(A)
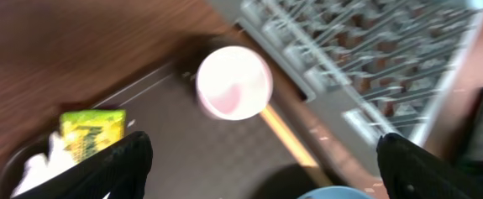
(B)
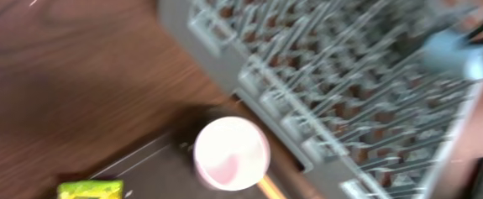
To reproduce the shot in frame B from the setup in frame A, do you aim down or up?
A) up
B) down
A
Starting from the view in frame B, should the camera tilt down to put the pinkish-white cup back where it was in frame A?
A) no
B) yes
B
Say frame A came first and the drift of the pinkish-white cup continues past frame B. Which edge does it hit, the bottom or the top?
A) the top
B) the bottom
B
